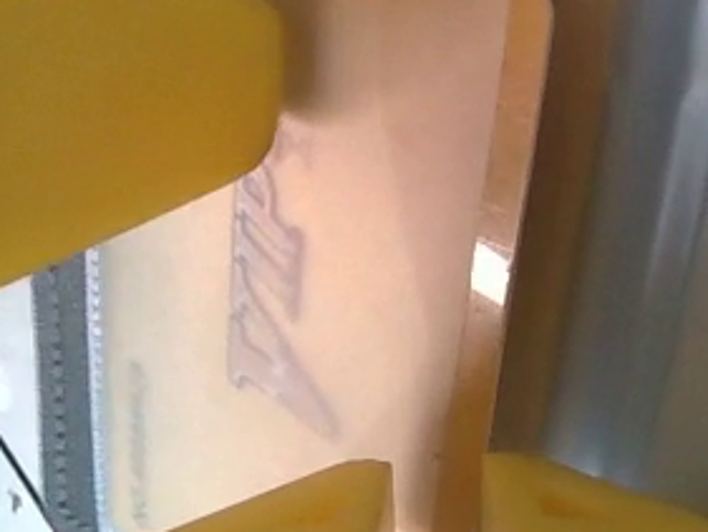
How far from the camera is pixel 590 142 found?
0.088 meters

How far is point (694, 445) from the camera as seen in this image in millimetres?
93

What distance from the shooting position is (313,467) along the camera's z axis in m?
0.114

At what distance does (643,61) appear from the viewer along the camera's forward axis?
0.084 meters

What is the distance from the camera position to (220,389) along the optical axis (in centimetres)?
12.1

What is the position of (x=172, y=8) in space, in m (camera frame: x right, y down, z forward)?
(-0.014, -0.020, 0.077)

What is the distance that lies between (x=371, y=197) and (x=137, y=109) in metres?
0.028

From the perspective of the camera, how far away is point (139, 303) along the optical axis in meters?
0.127

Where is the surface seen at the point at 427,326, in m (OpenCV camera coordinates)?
(0.007, 0.006, 0.098)

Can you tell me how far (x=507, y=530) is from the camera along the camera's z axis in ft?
0.253

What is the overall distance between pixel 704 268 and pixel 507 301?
1.8 cm

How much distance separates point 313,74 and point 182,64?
21 millimetres

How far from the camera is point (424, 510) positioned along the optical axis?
104 millimetres

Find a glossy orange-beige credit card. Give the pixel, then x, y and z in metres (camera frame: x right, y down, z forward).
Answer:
(369, 182), at (0.002, -0.008, 0.098)

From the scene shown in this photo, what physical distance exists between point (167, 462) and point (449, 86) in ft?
0.222
